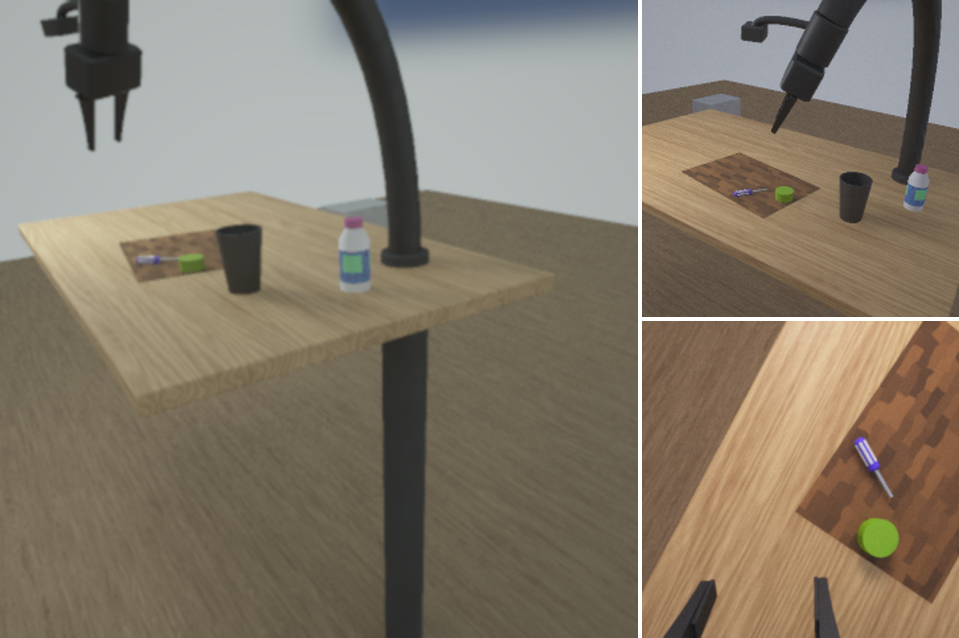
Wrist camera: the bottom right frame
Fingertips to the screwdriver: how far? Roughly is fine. 0.28 m
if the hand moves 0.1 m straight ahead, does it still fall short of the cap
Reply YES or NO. YES
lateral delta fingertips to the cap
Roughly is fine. 0.10 m to the right
